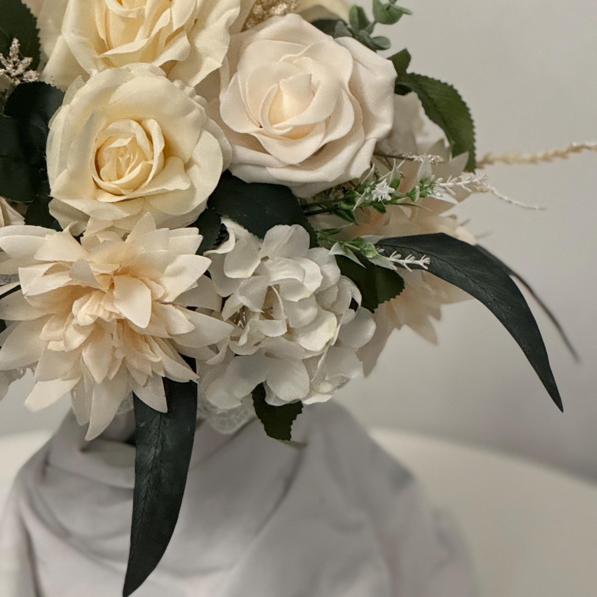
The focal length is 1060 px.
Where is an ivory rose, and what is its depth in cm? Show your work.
Position in the image: (303, 105)
Edge pixels: (221, 68), (380, 138)
Apparent span = sqrt((380 - 221)^2 + (138 - 68)^2) = 174 px
Physical span: about 8.1 cm
Distance = focal length * physical span / apparent span = 1060 * 8.1 / 174 = 49.3 cm
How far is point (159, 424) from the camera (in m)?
0.490
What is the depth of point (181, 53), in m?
0.485
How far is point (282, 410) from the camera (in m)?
0.515
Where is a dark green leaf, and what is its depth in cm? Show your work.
Position in the image: (485, 290)
Edge pixels: (420, 234), (560, 398)
Apparent span = sqrt((560 - 420)^2 + (398 - 234)^2) = 216 px
Physical span: about 10.0 cm
Distance = focal length * physical span / apparent span = 1060 * 10.0 / 216 = 49.1 cm
